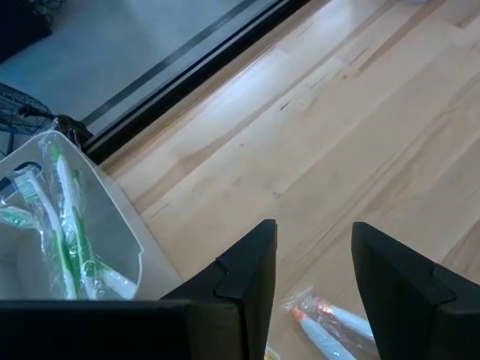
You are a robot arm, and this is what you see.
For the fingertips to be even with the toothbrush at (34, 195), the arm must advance 15.9 centimeters.
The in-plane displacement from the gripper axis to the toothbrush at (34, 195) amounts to 22.4 centimeters left and 4.9 centimeters down.
